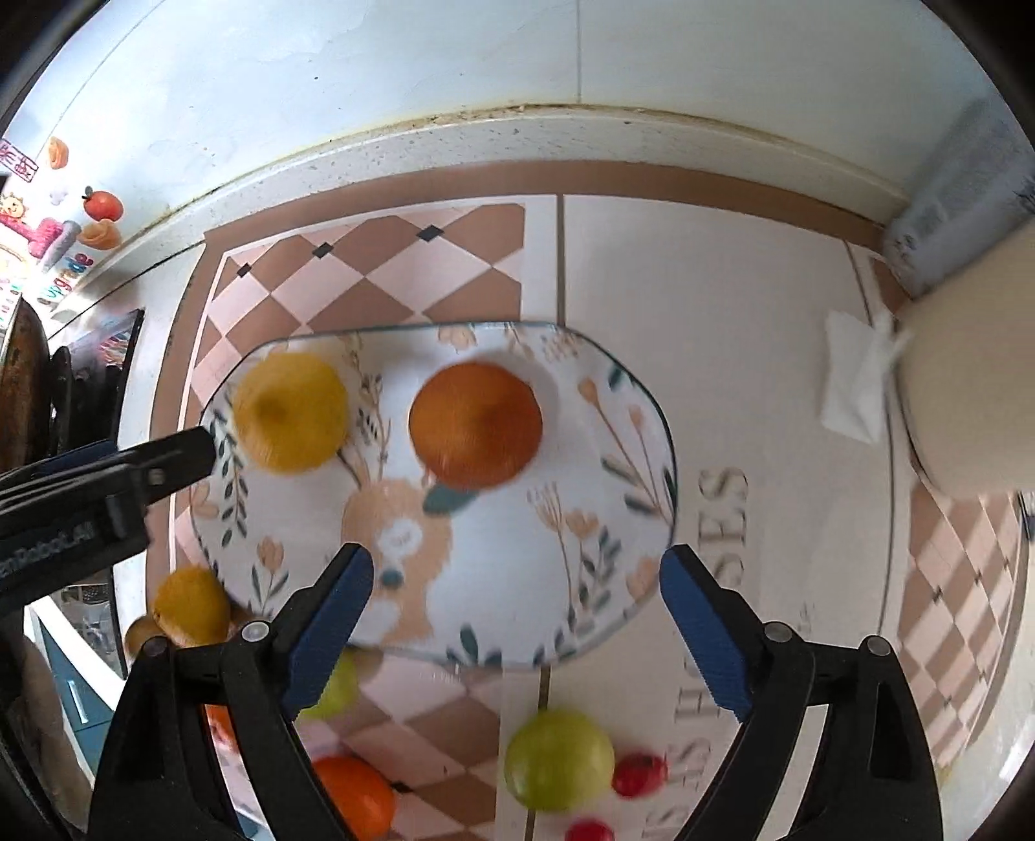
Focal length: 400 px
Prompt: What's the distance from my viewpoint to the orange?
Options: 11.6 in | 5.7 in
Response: 5.7 in

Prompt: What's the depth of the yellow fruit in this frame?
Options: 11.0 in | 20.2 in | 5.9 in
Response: 5.9 in

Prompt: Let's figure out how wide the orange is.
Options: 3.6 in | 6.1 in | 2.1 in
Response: 2.1 in

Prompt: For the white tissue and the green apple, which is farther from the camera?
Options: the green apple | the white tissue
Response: the white tissue

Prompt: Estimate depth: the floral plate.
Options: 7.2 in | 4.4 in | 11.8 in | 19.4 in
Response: 7.2 in

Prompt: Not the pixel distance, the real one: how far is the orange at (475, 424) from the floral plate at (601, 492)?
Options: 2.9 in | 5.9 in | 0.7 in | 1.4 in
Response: 2.9 in

